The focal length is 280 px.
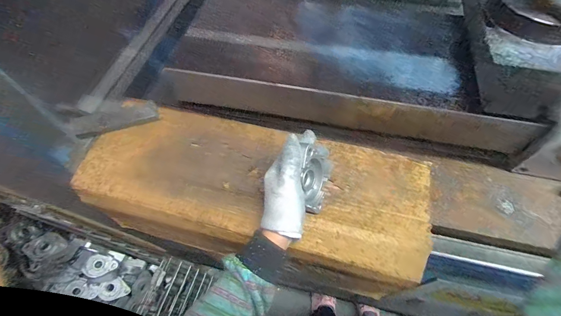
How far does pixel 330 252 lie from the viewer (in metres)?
0.388

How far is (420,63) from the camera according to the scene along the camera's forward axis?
42.1 centimetres

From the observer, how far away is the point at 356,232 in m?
0.379

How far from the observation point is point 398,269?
37.4 cm

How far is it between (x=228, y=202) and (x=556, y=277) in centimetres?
35.3

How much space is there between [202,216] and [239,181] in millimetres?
74

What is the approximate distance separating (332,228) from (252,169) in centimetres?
14.9

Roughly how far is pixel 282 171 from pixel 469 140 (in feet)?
0.982

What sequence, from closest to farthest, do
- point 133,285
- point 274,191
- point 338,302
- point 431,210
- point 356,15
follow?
1. point 274,191
2. point 431,210
3. point 356,15
4. point 133,285
5. point 338,302

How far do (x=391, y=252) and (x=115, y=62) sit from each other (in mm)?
597

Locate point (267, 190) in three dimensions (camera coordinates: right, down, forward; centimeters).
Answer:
(-1.7, 4.0, 35.6)

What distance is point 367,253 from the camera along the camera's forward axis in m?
0.378

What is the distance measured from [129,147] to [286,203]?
0.300 meters

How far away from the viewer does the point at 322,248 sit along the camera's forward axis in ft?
1.281

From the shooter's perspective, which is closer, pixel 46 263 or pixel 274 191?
pixel 274 191

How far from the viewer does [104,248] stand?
72.9cm

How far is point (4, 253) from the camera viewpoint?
0.658m

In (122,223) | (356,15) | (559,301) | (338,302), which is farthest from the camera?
(338,302)

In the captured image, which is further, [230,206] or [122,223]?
[122,223]

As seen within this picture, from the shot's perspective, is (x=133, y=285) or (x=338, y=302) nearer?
(x=133, y=285)

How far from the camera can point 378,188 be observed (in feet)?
1.359

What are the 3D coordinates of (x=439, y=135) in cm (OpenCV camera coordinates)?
(24.3, -3.5, 43.6)

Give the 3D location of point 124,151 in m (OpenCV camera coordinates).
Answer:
(-0.258, -0.010, 0.469)
